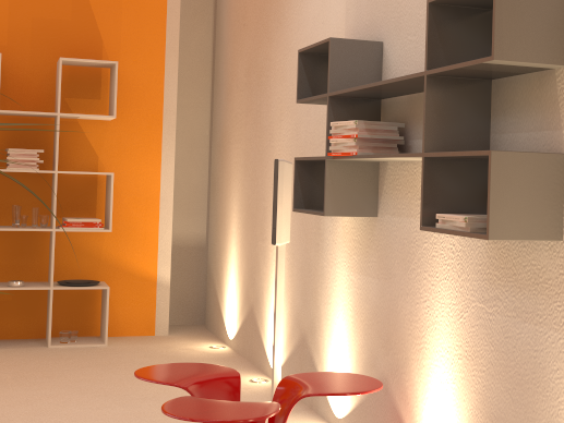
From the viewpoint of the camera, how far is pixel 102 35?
722 cm

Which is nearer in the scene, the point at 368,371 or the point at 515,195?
the point at 515,195

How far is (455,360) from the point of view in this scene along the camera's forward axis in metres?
3.55

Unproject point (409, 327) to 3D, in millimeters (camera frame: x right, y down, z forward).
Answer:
(523, 474, 3961)

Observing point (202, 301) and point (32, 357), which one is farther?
point (202, 301)

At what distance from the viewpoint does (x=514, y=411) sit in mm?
3138

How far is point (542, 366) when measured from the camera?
2.97m

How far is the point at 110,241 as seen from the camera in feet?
24.0

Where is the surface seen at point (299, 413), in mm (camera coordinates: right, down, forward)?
(95, 1045, 5084)

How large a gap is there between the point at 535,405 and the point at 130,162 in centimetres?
482

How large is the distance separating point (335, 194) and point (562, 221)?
153 cm

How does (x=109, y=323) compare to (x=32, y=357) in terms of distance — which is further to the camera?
(x=109, y=323)

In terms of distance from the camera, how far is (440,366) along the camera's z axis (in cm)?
368

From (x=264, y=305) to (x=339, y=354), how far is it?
1.43 meters

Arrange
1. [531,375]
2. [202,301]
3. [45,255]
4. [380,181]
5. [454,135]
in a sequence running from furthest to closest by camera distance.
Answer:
[202,301] > [45,255] > [380,181] > [454,135] > [531,375]

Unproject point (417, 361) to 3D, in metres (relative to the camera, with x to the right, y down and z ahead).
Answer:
(0.54, 0.60, 3.88)

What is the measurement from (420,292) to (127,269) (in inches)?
153

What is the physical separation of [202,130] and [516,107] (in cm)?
504

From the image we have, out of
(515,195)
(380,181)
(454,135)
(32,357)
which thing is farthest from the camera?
(32,357)

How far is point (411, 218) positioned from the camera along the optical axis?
3956mm

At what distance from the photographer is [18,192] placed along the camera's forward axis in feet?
23.3

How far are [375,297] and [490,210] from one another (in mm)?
1587

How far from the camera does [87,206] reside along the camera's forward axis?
726 centimetres
